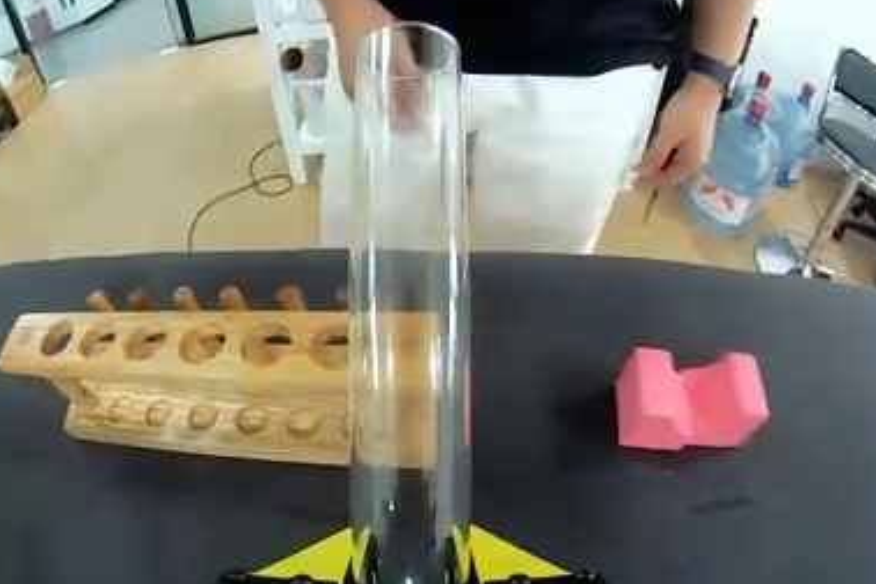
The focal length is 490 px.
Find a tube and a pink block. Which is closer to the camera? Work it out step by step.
Tube: pixel (406, 253), depth ≈ 9.7 cm
Pink block: pixel (726, 392), depth ≈ 23.2 cm
Comparison: 9.7 < 23.2
Answer: tube
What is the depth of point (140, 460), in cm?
24.8
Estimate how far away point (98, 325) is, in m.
0.20
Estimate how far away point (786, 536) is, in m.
0.21
